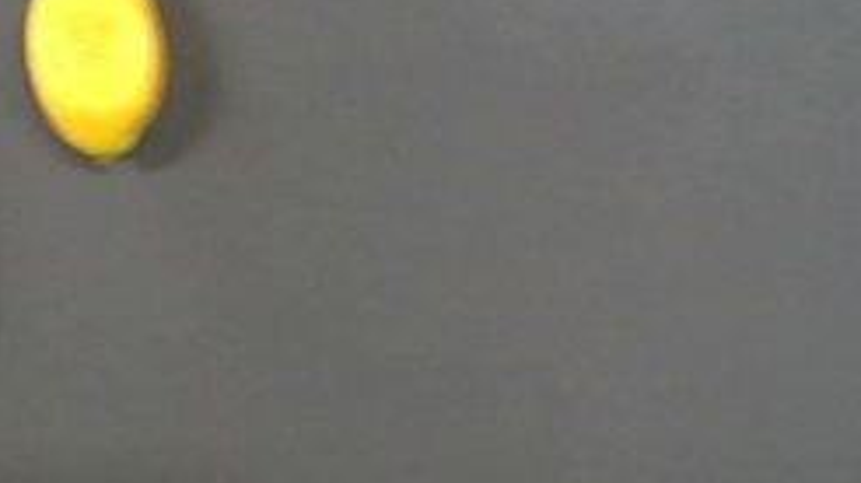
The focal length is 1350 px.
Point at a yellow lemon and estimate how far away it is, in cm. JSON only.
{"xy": [92, 15], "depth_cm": 56.4}
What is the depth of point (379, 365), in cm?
61.1
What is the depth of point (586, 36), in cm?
58.8
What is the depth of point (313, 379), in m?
0.613
